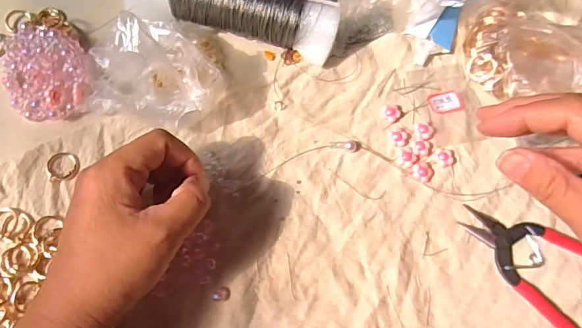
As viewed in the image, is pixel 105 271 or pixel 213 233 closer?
pixel 105 271

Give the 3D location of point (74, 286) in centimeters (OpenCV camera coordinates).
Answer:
(-11.7, 6.6, 22.5)

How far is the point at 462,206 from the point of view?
34.9 cm

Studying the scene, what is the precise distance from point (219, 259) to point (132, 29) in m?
0.169

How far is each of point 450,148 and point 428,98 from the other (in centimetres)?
4.6

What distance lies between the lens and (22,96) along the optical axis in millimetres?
324

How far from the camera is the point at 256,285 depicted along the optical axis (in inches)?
12.31

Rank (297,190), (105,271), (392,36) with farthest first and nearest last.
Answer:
1. (392,36)
2. (297,190)
3. (105,271)

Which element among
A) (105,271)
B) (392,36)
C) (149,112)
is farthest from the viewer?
(392,36)

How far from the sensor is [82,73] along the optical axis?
33.6 cm

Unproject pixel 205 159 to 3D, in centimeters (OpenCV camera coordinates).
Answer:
(-6.8, -0.4, 33.6)

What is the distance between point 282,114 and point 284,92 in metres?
0.019

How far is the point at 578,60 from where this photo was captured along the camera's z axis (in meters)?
0.360

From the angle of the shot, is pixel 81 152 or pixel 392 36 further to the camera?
pixel 392 36

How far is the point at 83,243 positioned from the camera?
23.1 centimetres

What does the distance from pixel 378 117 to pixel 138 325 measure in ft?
0.789

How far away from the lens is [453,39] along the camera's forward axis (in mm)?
389

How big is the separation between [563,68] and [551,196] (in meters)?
0.171

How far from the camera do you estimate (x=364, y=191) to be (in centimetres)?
34.4

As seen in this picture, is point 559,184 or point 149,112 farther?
point 149,112

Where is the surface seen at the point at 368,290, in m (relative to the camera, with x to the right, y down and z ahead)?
(0.054, 0.090, 0.321)

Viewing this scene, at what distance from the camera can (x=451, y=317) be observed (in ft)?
1.062

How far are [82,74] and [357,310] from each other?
27.9 centimetres
